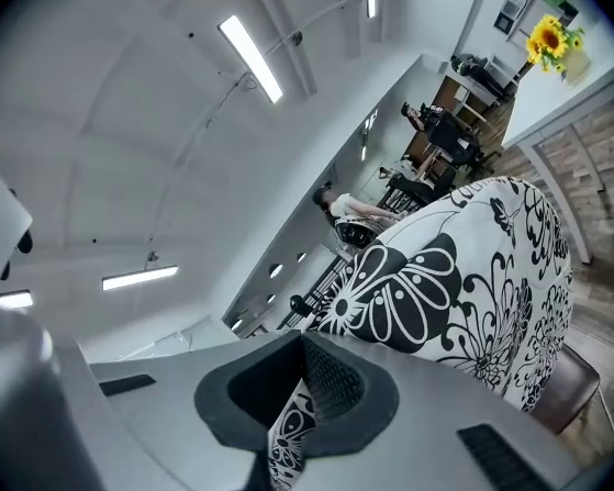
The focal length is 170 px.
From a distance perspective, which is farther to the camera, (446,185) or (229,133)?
(229,133)

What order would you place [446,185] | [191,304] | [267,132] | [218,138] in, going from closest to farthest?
[446,185]
[218,138]
[267,132]
[191,304]

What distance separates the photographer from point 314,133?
10.197 feet

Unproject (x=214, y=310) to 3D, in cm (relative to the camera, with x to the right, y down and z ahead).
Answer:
(-251.7, 176.2, 398.6)

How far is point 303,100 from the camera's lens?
310.5cm

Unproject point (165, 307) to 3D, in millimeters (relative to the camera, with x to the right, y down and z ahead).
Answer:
(-3315, 1419, 3016)

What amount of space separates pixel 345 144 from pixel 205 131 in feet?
8.126

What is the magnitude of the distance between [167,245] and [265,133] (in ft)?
10.099

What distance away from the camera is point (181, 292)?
3.553m

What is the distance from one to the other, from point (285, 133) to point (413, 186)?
108.83 inches

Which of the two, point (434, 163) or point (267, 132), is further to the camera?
point (267, 132)

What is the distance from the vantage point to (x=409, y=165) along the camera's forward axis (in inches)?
128.47

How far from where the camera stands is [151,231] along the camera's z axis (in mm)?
2388

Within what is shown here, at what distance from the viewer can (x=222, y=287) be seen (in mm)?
3888

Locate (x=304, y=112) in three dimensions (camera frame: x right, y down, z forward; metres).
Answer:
(-0.031, -2.911, 3.108)

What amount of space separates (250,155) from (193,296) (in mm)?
3780

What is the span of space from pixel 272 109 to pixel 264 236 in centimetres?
263.5

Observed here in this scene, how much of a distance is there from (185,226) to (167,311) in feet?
6.650

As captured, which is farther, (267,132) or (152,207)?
(267,132)

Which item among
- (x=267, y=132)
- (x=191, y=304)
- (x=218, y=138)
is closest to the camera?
(x=218, y=138)

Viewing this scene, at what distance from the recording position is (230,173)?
3052 millimetres

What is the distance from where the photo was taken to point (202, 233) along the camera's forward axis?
338.2cm

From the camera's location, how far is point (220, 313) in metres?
3.932
